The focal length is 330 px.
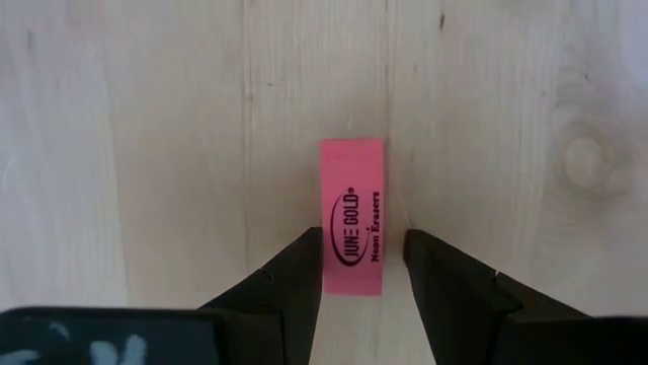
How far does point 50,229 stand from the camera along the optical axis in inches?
4.40

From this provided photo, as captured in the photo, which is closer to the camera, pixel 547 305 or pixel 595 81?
pixel 547 305

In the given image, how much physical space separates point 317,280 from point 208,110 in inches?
2.40

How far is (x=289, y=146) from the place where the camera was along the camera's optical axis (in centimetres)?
10.1

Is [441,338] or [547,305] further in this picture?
[441,338]

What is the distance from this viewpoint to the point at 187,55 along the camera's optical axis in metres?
0.099

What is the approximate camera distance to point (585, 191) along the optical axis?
9.5 centimetres

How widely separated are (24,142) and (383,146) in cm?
11.8

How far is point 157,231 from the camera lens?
109 millimetres

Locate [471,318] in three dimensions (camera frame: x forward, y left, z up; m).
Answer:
(0.065, -0.029, -0.026)

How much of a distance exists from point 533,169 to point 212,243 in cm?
10.2

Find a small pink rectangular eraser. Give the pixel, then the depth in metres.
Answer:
[353,230], 0.093 metres

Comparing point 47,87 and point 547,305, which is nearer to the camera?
point 547,305

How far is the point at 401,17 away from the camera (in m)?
0.093

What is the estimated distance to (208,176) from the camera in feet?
0.342

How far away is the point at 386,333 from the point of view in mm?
107

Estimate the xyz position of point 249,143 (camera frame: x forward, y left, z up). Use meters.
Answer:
(0.102, 0.024, 0.013)

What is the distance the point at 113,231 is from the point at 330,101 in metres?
0.085
